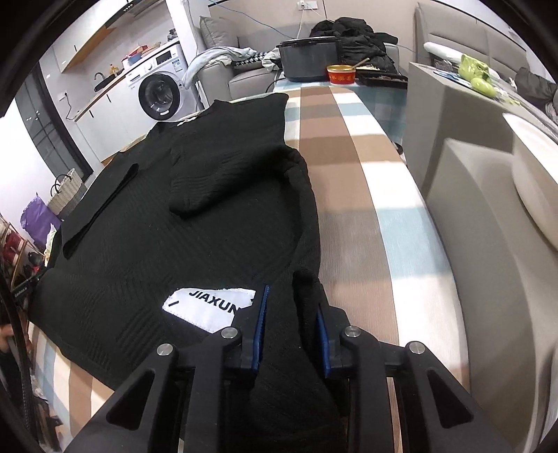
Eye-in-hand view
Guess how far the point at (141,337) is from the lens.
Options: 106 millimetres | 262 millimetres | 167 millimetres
106 millimetres

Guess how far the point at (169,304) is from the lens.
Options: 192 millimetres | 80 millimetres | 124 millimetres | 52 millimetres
124 millimetres

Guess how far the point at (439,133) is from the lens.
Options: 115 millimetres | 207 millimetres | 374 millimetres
374 millimetres

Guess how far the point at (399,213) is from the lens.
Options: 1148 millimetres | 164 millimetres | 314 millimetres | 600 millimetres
164 millimetres

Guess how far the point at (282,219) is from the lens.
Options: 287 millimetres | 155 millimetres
155 millimetres

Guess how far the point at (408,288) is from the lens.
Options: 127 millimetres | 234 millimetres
127 millimetres

